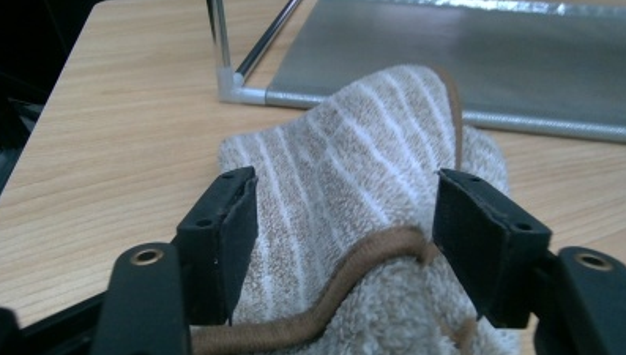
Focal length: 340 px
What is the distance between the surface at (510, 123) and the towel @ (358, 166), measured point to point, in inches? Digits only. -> 6.4
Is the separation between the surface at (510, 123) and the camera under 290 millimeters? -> Yes.
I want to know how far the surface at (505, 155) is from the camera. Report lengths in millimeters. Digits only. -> 212
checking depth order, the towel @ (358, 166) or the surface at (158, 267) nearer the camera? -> surface at (158, 267)
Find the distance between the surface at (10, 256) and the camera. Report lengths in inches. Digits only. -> 6.1
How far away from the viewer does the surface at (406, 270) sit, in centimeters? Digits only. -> 9.8
